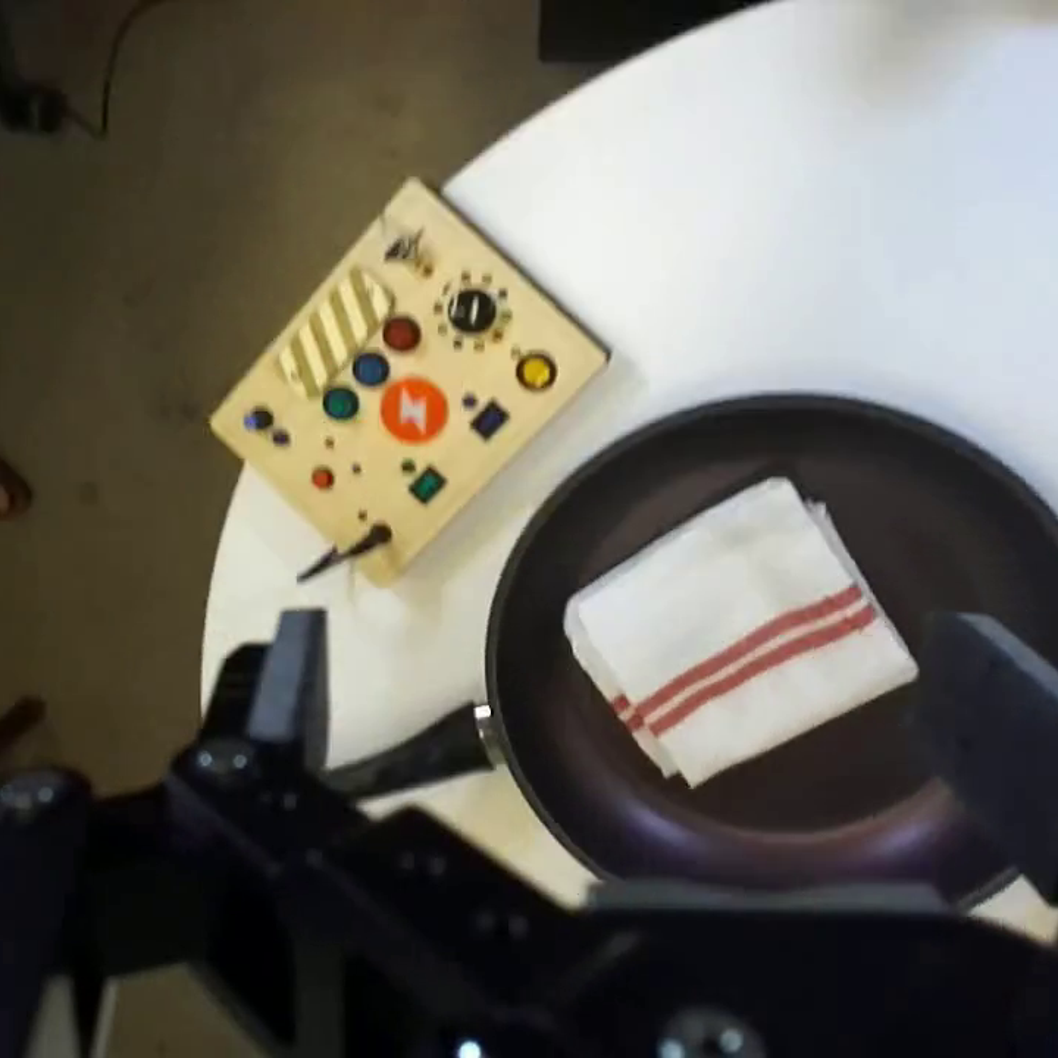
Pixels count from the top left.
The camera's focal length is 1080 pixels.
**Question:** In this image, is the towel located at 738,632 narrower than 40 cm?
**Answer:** yes

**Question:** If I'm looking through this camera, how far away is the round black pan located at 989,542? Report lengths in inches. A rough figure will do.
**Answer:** The camera is 23 in from the round black pan located at 989,542.

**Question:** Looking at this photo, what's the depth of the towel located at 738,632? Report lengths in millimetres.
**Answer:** I'd estimate 601 mm.

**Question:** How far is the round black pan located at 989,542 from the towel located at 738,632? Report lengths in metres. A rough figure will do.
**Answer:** Roughly 0.14 m in a straight line.

